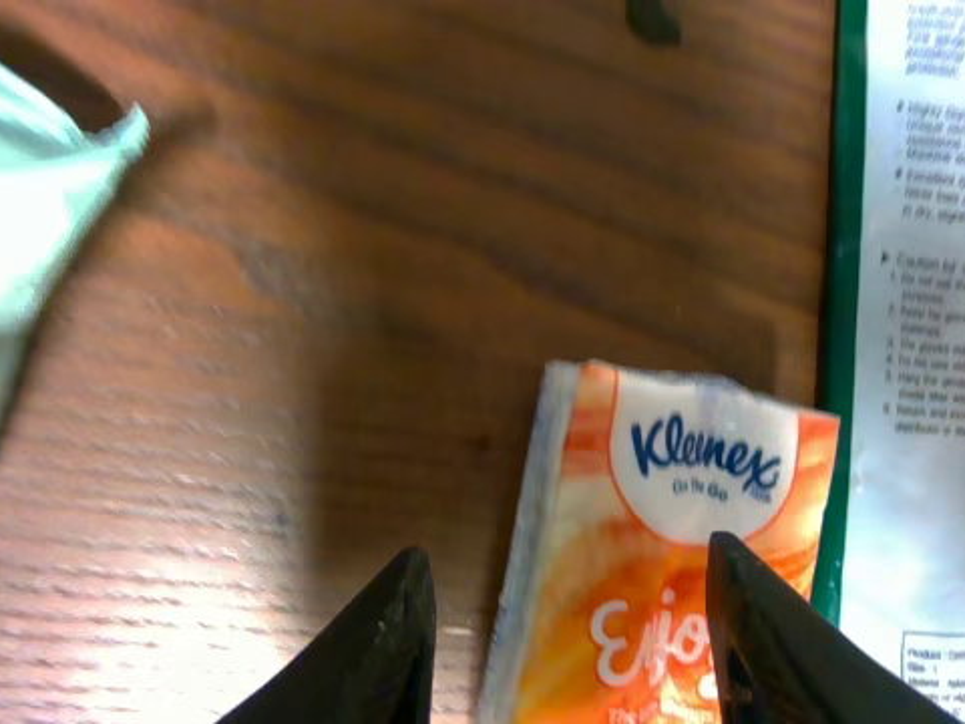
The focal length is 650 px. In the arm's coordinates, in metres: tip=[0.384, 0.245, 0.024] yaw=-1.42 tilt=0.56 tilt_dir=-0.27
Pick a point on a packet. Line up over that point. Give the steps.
Packet: pixel (674, 459)
Going straight down, the gripper lands at: (549, 594)
Gap right in the image ≈ 0.020 m
Gap up in the image ≈ 0.019 m
Image right, in the arm's axes = (cos(yaw), sin(yaw)) = (cos(-1.42), sin(-1.42)) = (0.150, -0.989)
Image up, in the arm's axes = (-sin(yaw), cos(yaw)) = (0.989, 0.150)
Move = gap right × image right + gap up × image up = 0.020 × (0.150, -0.989) + 0.019 × (0.989, 0.150) = (0.022, -0.017) m
Goal = tip + move = (0.384, 0.245) + (0.022, -0.017) = (0.406, 0.228) m
Length of the move = √(0.022² + (-0.017)²) = 0.028 m
Lined up already (within 0.02 m)? 0.028 ≥ 0.02, so no
